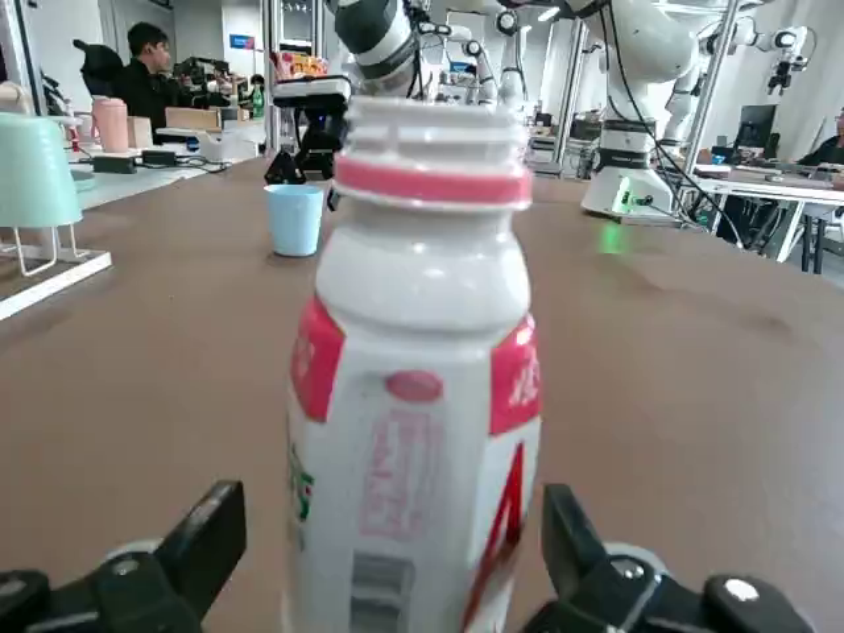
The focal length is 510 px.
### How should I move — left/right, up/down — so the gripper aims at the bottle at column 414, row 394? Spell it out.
Right: zero inches, up: two inches

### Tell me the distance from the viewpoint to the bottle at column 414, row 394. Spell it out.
Four inches

